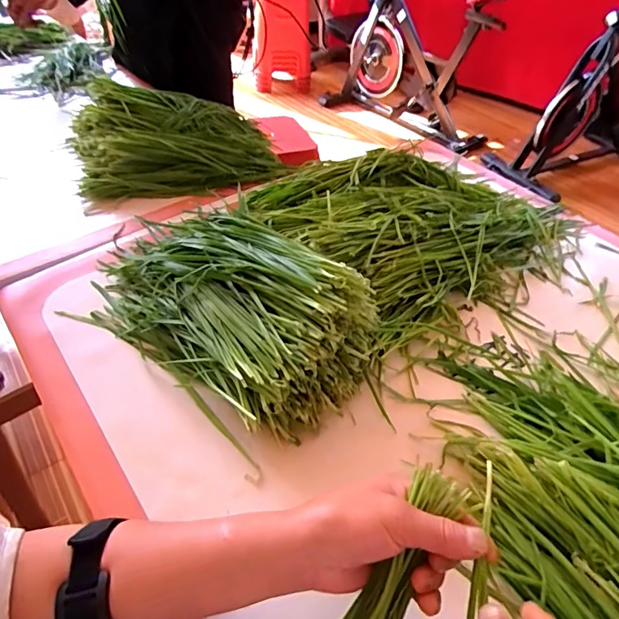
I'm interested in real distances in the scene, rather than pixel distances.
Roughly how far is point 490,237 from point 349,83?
2.359m

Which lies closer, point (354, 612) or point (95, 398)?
point (354, 612)

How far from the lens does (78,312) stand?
0.505 metres

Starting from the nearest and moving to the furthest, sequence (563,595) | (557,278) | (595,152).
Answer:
1. (563,595)
2. (557,278)
3. (595,152)

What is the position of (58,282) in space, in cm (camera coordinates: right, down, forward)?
(-30.5, -3.3, 53.1)

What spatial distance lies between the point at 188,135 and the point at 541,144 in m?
1.991

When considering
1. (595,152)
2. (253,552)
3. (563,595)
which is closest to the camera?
(253,552)

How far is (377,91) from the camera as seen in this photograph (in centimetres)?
259.9

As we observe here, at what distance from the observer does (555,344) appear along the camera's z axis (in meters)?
0.519

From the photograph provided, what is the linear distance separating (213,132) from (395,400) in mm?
550

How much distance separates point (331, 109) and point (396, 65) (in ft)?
1.451

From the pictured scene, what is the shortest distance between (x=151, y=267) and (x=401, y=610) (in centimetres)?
42.0

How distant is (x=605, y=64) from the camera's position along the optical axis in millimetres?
1863

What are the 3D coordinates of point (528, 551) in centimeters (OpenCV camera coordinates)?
(16.9, 18.7, 33.8)

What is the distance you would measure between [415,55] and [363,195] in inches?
89.76

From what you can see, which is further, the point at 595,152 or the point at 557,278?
the point at 595,152

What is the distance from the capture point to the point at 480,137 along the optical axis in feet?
7.935

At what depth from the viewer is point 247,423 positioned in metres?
0.375

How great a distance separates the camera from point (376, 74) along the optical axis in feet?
8.280

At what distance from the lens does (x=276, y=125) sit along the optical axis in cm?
152.9

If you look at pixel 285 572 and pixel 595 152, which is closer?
pixel 285 572

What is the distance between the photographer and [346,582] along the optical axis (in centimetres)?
27.2

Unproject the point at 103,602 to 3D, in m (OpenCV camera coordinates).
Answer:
(-0.128, 0.181, 0.270)
